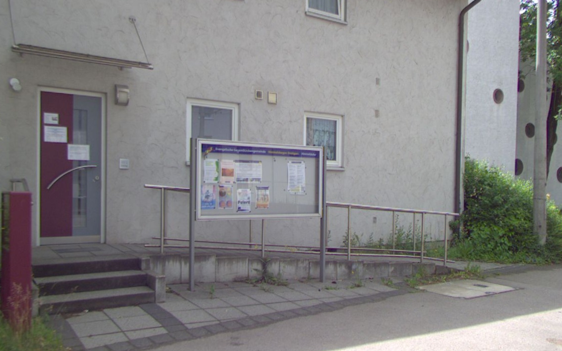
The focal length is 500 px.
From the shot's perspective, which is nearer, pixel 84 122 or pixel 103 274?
pixel 103 274

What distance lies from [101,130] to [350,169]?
4.86 metres

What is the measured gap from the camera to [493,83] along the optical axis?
79.5 feet

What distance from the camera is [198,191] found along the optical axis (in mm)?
6224

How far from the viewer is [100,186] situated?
23.8 ft

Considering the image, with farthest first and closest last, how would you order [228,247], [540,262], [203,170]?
[540,262], [228,247], [203,170]

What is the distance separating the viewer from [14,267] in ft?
13.1

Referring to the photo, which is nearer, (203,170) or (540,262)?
(203,170)

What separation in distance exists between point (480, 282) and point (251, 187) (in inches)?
159

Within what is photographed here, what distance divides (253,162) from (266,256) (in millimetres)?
1336

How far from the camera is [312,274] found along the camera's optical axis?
24.2 feet

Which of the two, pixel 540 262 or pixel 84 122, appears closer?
pixel 84 122

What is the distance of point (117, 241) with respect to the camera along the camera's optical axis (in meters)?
7.23

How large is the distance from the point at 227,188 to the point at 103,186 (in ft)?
6.76

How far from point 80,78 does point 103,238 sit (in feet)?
7.32

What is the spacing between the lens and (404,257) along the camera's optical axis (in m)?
8.93

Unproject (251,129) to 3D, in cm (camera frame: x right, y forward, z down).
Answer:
(-52, 860, -76)

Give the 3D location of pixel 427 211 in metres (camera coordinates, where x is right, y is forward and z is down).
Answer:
(2.95, 10.24, 0.71)

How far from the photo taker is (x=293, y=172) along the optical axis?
7085 mm

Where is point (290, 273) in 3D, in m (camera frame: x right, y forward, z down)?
(0.13, 7.25, 1.38)

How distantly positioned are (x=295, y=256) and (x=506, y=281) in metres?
3.52

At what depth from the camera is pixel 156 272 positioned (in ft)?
20.6

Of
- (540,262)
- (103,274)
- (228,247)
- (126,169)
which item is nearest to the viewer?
(103,274)
